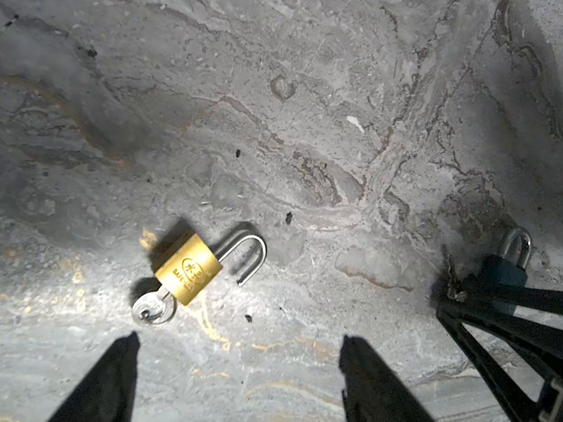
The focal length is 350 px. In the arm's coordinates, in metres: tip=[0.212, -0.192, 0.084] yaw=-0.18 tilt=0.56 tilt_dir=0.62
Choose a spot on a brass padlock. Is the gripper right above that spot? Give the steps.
Brass padlock: at (187, 271)
Where the gripper would land: (177, 272)
Gap right in the picture ≈ 0.004 m
Gap up in the picture ≈ 0.000 m
Picture right, in the arm's axes = (cos(yaw), sin(yaw)) = (cos(-0.18), sin(-0.18)) = (0.984, -0.179)
Picture up, in the arm's axes = (-sin(yaw), cos(yaw)) = (0.179, 0.984)
Move = gap right × picture right + gap up × picture up = 0.004 × (0.984, -0.179) + 0.000 × (0.179, 0.984) = (0.004, -0.001) m
Goal = tip + move = (0.212, -0.192) + (0.004, -0.001) = (0.216, -0.193) m
Distance to move = √(0.004² + (-0.001)²) = 0.004 m
Lined up (within 0.02 m)? 0.004 < 0.02, so yes
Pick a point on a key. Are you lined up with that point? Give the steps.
Key: at (153, 307)
Where the gripper would land: (177, 272)
Gap right in the picture ≈ -0.009 m
Gap up in the picture ≈ -0.016 m
Picture right, in the arm's axes = (cos(yaw), sin(yaw)) = (cos(-0.18), sin(-0.18)) = (0.984, -0.179)
Picture up, in the arm's axes = (-sin(yaw), cos(yaw)) = (0.179, 0.984)
Move = gap right × picture right + gap up × picture up = -0.009 × (0.984, -0.179) + (-0.016) × (0.179, 0.984) = (-0.012, -0.014) m
Goal = tip + move = (0.212, -0.192) + (-0.012, -0.014) = (0.200, -0.206) m
Distance to move = √((-0.012)² + (-0.014)²) = 0.018 m
Lined up (within 0.02 m)? 0.018 < 0.02, so yes
